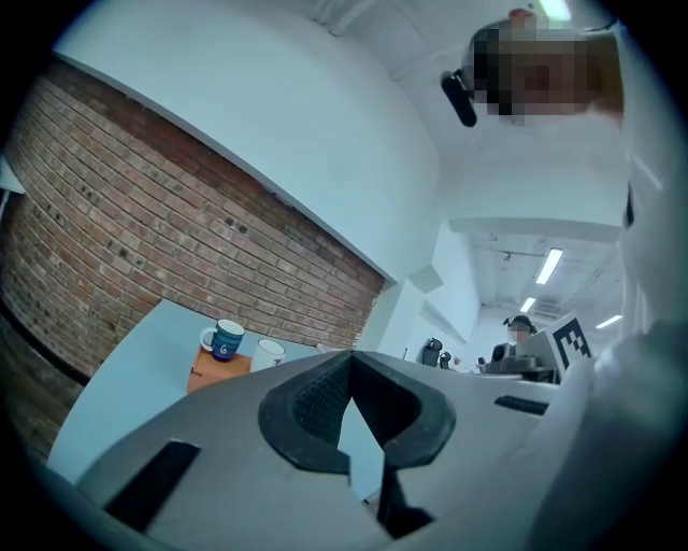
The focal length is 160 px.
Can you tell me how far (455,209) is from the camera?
4.083ft

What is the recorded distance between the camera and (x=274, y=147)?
55.9 cm

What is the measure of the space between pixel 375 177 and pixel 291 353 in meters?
1.131

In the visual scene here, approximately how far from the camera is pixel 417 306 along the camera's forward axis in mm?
1354

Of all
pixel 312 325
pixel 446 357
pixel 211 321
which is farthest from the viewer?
pixel 446 357

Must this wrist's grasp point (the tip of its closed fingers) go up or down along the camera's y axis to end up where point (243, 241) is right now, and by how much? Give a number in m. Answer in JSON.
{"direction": "up", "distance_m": 0.202}

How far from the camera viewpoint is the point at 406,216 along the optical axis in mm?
1186

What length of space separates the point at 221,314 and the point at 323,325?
0.582 meters

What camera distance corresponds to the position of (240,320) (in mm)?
694

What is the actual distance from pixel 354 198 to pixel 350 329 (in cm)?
89.0

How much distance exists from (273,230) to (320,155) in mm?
443

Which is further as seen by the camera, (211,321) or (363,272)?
(363,272)

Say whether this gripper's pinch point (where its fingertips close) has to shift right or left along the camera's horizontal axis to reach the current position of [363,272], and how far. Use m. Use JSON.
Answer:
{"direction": "right", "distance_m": 0.113}

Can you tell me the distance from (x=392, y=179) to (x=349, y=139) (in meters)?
0.418

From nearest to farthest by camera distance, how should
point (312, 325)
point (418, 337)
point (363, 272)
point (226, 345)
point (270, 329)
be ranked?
1. point (226, 345)
2. point (270, 329)
3. point (312, 325)
4. point (363, 272)
5. point (418, 337)

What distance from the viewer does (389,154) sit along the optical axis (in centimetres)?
99.6

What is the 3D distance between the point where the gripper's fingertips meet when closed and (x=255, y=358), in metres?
0.367

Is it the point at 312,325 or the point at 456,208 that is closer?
the point at 312,325

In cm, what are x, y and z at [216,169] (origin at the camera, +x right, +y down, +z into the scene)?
(-57.9, -46.4, 52.9)

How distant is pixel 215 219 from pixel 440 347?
9.610 feet

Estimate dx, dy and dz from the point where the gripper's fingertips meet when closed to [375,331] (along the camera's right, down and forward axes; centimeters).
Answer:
(20.6, 38.4, 106.2)

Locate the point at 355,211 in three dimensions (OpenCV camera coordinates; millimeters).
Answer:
(45, -350, 874)

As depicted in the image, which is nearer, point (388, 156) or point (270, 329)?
point (270, 329)

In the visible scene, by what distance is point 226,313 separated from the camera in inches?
25.57

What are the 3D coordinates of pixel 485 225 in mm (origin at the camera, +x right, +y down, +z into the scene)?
(1168, -411, 1099)

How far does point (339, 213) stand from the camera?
31.89 inches

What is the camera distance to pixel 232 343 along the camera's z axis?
328 mm
